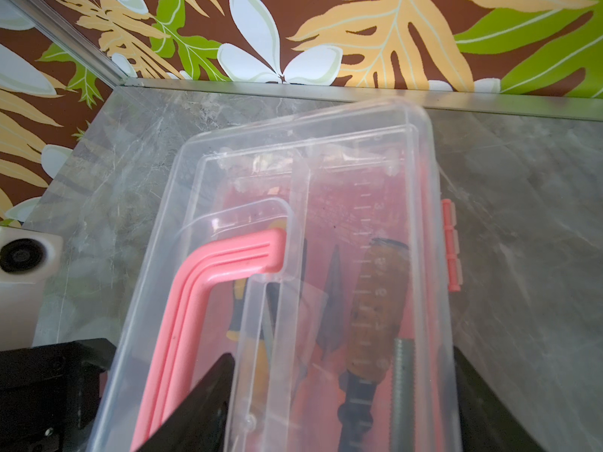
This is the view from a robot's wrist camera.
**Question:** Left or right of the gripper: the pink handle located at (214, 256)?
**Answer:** Pretty sure it's left.

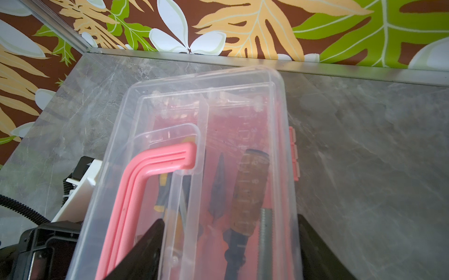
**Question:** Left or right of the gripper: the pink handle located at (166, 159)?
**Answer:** Pretty sure it's left.

